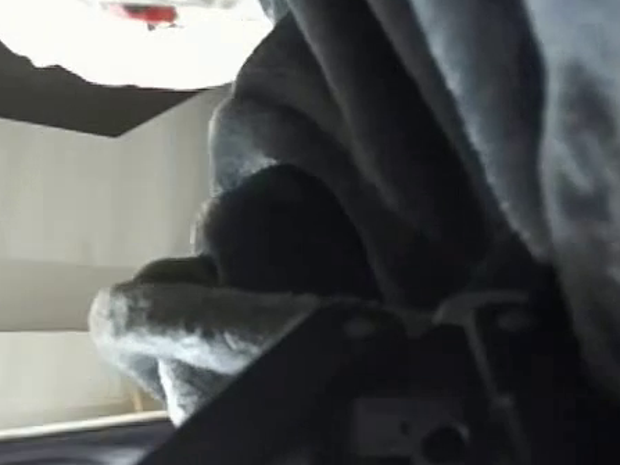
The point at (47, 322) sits 1183 mm from the camera.
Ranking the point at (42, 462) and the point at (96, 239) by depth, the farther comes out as the point at (96, 239).
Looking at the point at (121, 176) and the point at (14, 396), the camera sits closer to the point at (14, 396).
